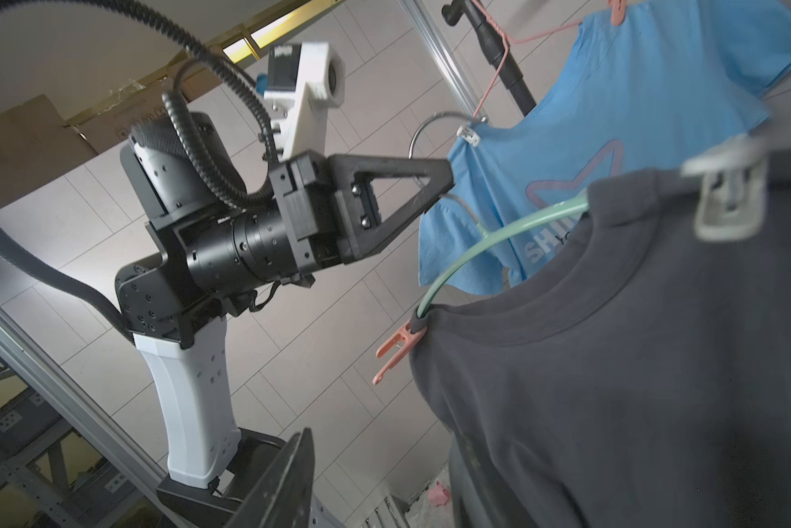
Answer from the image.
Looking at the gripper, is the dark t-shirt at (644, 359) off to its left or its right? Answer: right
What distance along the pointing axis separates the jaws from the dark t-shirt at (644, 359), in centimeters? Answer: 6.1 centimeters
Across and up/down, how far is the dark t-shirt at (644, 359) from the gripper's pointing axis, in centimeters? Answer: right: 13.5 centimeters; down: 2.2 centimeters
